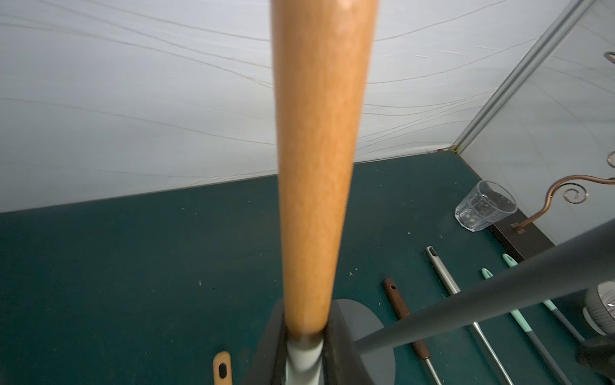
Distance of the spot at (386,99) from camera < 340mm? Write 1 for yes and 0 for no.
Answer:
0
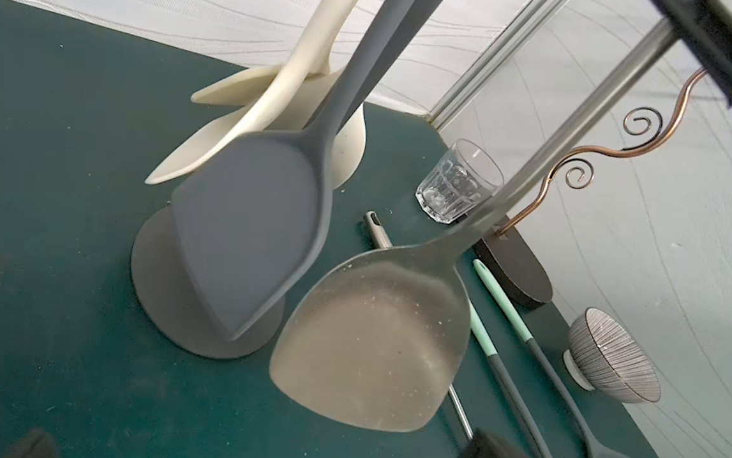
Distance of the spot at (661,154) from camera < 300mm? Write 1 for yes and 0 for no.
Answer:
0
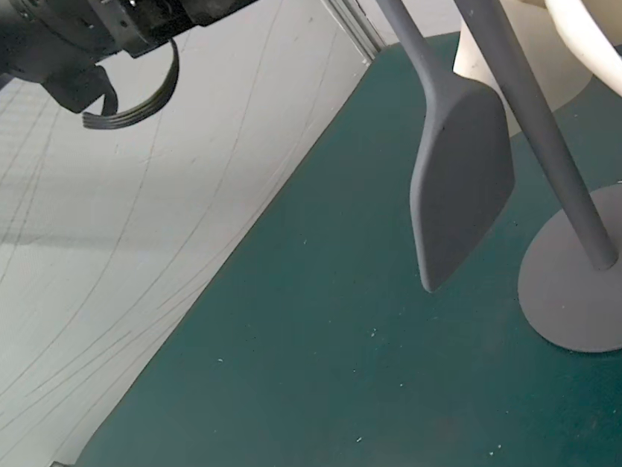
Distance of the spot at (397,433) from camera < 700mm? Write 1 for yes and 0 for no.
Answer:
1
